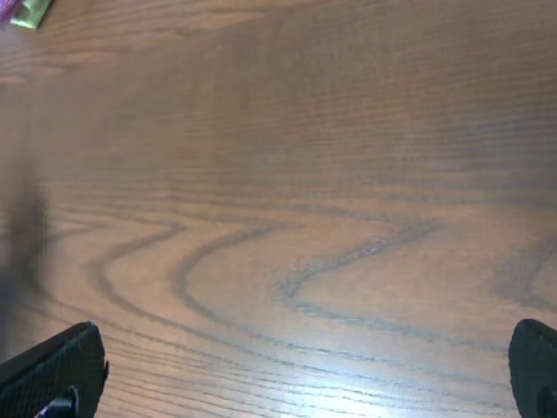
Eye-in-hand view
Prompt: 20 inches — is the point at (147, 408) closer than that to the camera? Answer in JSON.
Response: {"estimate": true}

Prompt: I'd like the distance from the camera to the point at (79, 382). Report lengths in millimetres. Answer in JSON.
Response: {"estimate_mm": 88}

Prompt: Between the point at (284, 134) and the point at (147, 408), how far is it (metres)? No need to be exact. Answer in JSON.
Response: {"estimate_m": 0.23}

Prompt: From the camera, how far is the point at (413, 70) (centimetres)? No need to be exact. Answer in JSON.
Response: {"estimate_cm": 27}

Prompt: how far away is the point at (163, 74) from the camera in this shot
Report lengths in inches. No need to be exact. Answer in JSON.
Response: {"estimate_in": 16}

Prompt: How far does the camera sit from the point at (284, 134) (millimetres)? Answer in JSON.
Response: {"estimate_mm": 313}

